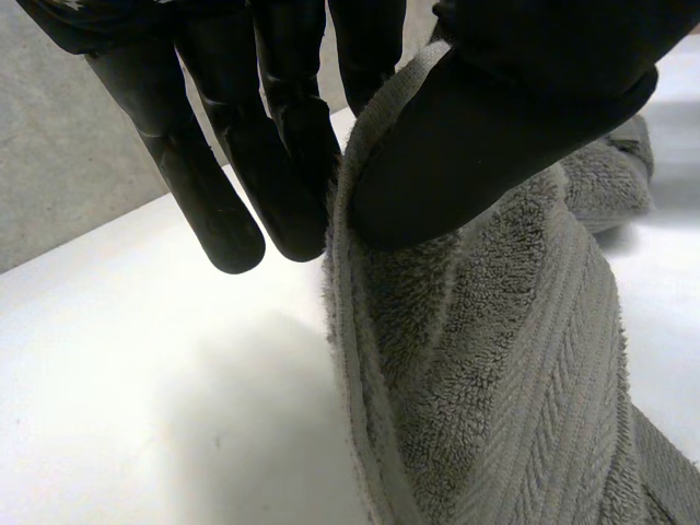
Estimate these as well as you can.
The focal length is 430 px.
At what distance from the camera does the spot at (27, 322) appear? Around 43.8 centimetres.
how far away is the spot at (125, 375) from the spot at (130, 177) Around 39.5 centimetres.
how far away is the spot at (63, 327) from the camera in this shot Around 41.0 centimetres.
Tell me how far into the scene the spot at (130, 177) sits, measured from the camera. Around 62.7 centimetres.
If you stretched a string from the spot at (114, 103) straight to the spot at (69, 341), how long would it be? Around 36.5 centimetres.
